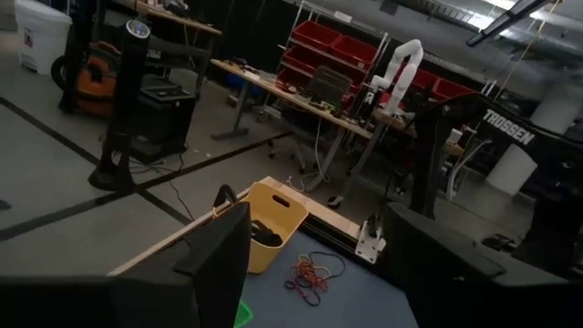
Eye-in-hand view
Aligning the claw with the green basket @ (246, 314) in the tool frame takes 2.9 inches left and 10.4 inches down.
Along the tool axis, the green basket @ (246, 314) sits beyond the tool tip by 8.0 inches.
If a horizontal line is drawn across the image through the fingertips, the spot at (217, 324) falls below it.
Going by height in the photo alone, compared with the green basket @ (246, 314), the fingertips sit higher.
